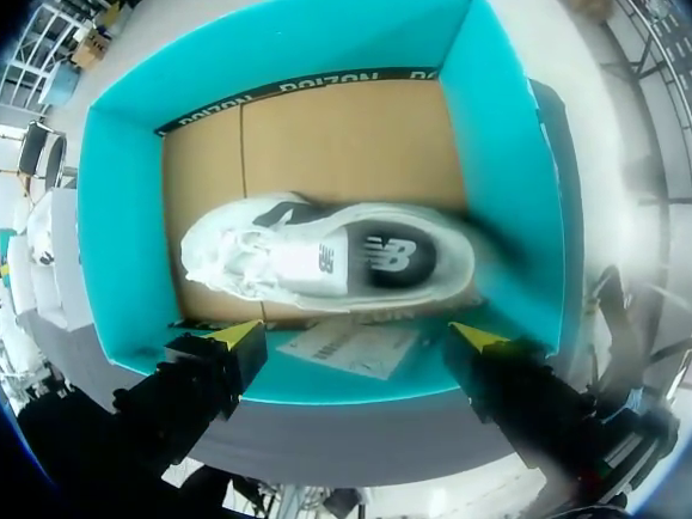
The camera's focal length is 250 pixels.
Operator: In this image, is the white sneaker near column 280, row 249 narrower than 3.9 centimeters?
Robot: No
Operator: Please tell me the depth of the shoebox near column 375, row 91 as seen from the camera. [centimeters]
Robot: 26.5 centimeters
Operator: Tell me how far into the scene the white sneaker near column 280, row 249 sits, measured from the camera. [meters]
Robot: 0.188 meters
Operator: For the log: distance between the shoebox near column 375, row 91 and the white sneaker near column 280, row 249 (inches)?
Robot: 8.3 inches
